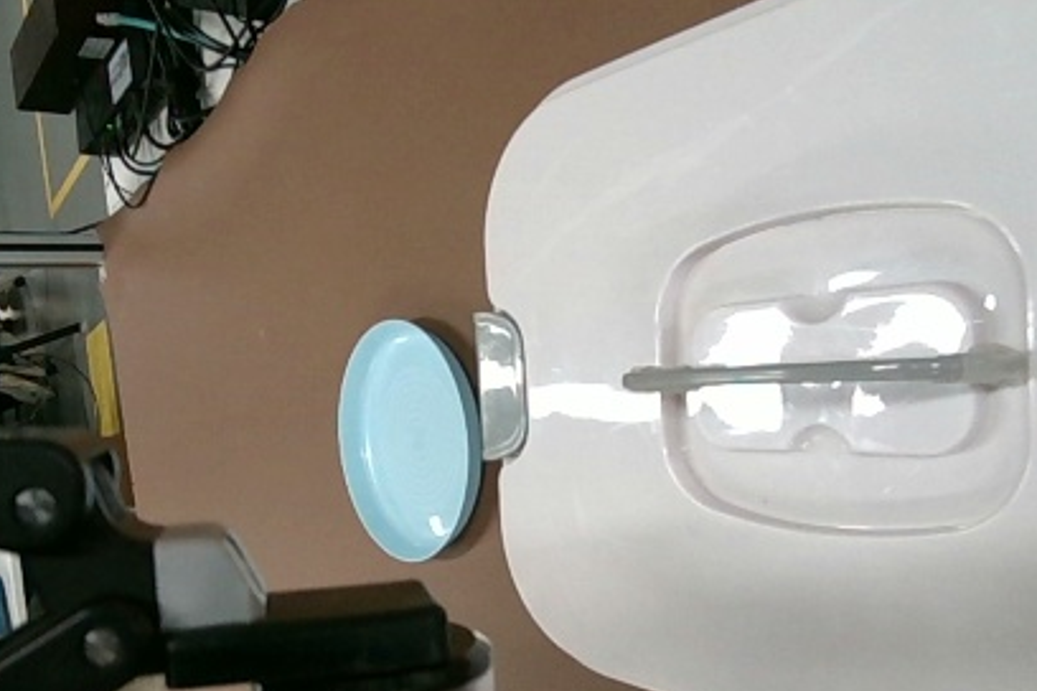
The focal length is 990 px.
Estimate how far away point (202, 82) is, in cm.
102.0
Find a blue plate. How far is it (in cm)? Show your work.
Pixel: (407, 417)
Endpoints: (409, 323), (409, 560)
Size in the image = 560 - 323 = 237 px
Actual size ≈ 17.7 cm
Depth = focal length * actual size / size in the image = 990 * 17.7 / 237 = 73.9 cm
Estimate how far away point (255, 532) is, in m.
1.017
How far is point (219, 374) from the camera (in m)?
1.061
